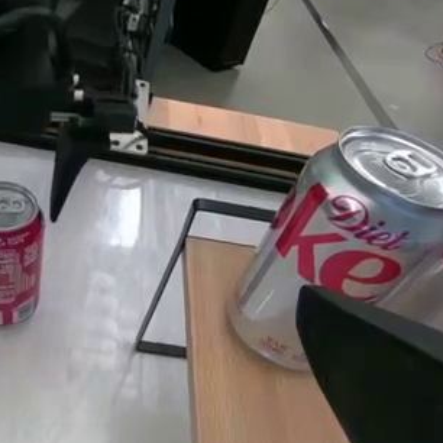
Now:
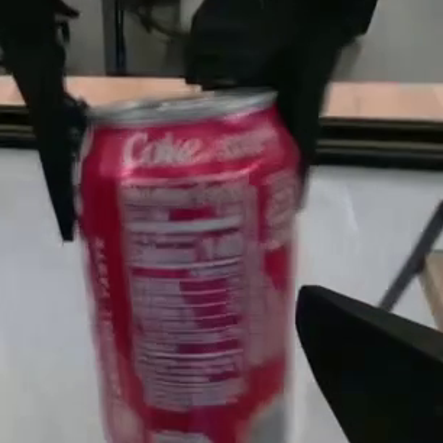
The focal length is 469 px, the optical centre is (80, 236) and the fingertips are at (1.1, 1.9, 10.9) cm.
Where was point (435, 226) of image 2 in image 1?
[190, 217]
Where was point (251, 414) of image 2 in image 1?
[17, 305]
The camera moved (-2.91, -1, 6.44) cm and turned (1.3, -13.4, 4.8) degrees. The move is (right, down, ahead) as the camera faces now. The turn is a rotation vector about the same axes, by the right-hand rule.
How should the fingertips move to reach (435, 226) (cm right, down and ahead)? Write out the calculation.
Match in image 1: (190, 217)
Lens distortion: small
Corrected for the turn = (190, 217) rotated by (-1.3, 13.4, -4.8) degrees = (313, 212)
Disparity in x = 313 - 435 = -122 px
Pixels from centre = 313 - 80 = 233 px
Depth = (focal length * move right - pixels from centre * move ahead) / disparity = (469 * (-2.91) - 233 * 6.44) / (-122) = (-1364.79 - 1500.52) / (-122) = -2865.31 / (-122) = 23.5 cm
Right of the camera: about 18.1 cm
Down from the camera: about -0.5 cm
From the fingertips = (right, down, depth) - fingertips = (18.1, -0.5, 23.5) - (1.1, 1.9, 10.9) = (17.0, -2.4, 12.6) cm
If I closed now, would that point be between the fingertips? no
